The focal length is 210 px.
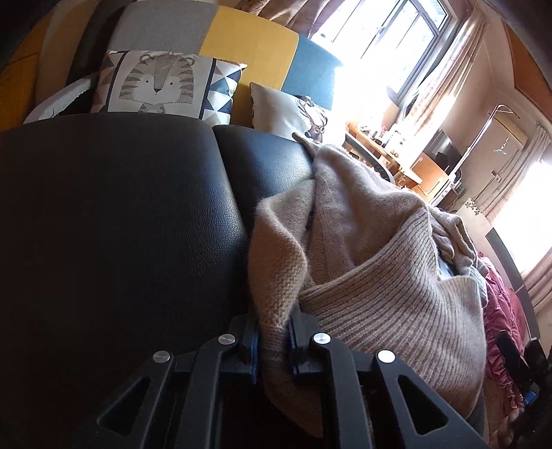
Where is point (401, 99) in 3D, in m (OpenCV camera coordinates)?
(1.114, -1.214, 1.274)

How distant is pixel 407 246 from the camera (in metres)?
0.137

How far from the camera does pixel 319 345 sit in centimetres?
7.2

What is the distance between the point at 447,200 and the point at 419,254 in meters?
2.880

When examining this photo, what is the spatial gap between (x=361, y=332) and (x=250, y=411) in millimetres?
75

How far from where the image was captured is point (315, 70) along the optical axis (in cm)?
73.1

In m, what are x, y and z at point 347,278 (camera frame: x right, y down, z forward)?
(0.046, 0.023, 0.120)

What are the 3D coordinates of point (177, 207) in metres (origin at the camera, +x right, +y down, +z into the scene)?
(-0.078, -0.028, 0.164)

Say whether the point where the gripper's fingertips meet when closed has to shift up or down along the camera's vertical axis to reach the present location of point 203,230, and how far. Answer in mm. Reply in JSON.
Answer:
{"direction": "up", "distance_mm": 43}

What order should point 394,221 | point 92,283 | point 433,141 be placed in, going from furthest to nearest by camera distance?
1. point 433,141
2. point 394,221
3. point 92,283

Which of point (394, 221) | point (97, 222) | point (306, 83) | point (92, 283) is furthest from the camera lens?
point (306, 83)

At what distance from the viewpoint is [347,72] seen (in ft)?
2.666

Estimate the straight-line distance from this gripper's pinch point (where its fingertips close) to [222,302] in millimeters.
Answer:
32

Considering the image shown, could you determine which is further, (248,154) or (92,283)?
(248,154)

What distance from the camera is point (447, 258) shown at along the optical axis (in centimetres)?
41.4

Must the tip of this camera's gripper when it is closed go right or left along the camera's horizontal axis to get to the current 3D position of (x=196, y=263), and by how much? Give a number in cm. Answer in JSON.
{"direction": "left", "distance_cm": 5.2}

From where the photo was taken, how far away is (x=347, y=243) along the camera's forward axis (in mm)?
153

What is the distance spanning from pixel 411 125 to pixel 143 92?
1831mm

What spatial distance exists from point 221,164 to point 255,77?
27.37 inches

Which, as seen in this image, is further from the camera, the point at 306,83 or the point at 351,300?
the point at 306,83

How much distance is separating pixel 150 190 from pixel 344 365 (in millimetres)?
187

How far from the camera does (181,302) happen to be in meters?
0.118

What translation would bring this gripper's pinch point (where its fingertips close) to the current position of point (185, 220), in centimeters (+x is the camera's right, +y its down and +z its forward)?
(-6.8, -5.1, 2.8)

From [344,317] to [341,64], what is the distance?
1182 mm

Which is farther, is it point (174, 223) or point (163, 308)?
point (174, 223)

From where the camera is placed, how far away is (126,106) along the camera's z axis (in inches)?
17.10

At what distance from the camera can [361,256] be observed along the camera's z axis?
0.144m
